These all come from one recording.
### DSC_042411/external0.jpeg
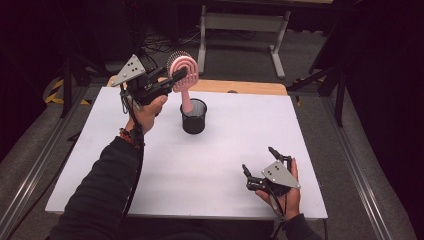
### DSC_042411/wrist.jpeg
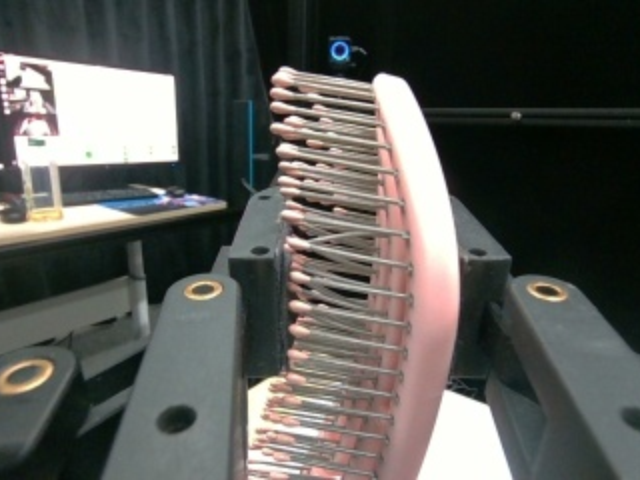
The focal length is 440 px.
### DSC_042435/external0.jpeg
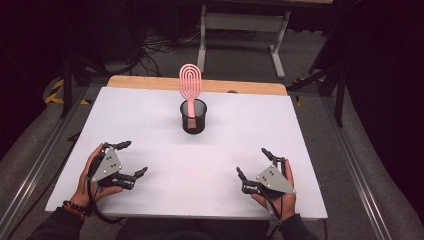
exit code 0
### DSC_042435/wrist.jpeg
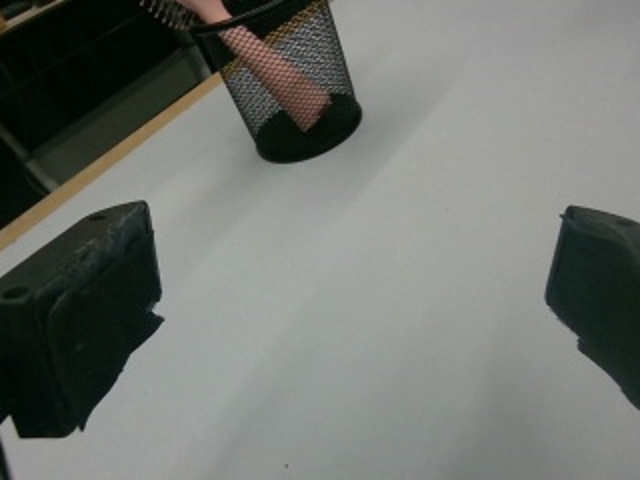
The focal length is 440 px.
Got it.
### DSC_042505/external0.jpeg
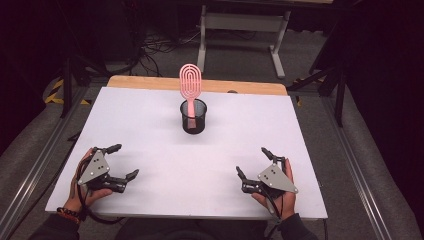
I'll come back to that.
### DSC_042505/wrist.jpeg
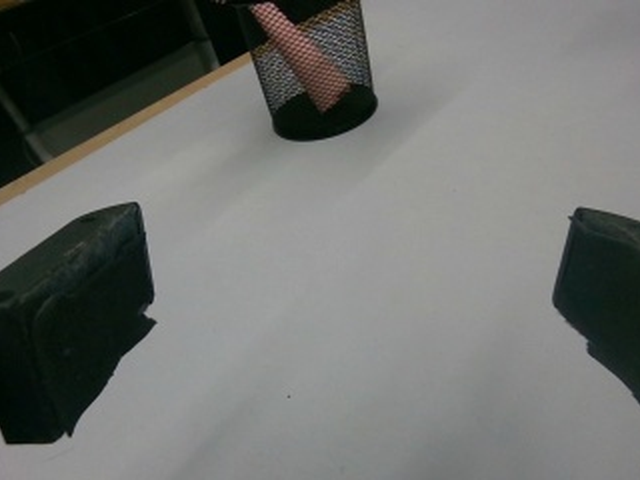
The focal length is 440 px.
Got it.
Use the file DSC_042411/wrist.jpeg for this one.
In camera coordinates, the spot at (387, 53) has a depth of 4.1 feet.
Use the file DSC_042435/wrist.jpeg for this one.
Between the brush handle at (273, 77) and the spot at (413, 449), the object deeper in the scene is the brush handle at (273, 77).
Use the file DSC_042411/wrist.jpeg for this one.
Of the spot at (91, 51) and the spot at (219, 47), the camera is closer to the spot at (91, 51).
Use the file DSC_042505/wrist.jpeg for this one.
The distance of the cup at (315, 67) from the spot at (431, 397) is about 0.7 feet.
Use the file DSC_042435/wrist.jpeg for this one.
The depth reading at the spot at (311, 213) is 0.8 feet.
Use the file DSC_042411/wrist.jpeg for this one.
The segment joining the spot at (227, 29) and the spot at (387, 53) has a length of 4.4 feet.
